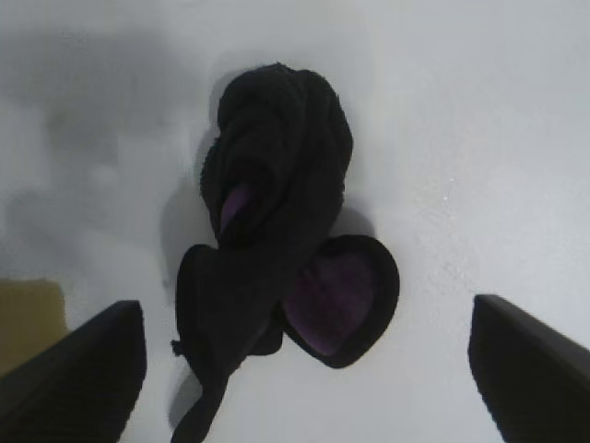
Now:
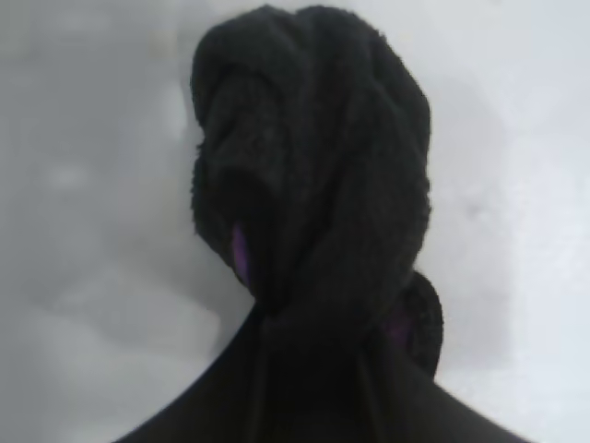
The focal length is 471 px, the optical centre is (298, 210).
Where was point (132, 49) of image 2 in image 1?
[35, 122]
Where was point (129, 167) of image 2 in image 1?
[38, 197]
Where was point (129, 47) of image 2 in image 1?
[34, 121]
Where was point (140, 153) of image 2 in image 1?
[45, 187]
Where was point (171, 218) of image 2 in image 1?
[67, 228]
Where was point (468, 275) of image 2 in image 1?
hidden
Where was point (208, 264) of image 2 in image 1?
[93, 258]
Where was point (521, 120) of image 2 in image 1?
hidden
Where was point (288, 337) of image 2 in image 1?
moved
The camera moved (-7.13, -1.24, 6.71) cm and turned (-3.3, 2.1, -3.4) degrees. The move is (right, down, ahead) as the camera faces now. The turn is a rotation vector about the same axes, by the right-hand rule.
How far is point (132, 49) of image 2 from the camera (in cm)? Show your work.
Same point in image 1: (35, 122)
Lens distortion: small
With the camera's turn undone = (35, 122) rotated by (3.3, -2.1, 3.4) degrees = (15, 75)
Parallax in x = 15 - 132 = -117 px
Pixels from centre = 15 - 298 = -283 px
Depth = (focal length × move right - pixels from centre × move ahead) / parallax = (471 × (-7.13) - (-283) × 6.71) / (-117) = (-3358.23 - (-1898.93)) / (-117) = -1459.3 / (-117) = 12.5 cm
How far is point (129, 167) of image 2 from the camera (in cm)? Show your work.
Same point in image 1: (38, 197)
Lens distortion: small
With the camera's turn undone = (38, 197) rotated by (3.3, -2.1, 3.4) degrees = (16, 153)
Parallax in x = 16 - 129 = -113 px
Pixels from centre = 16 - 298 = -282 px
Depth = (focal length × move right - pixels from centre × move ahead) / parallax = (471 × (-7.13) - (-282) × 6.71) / (-113) = (-3358.23 - (-1892.22)) / (-113) = -1466.01 / (-113) = 13.0 cm
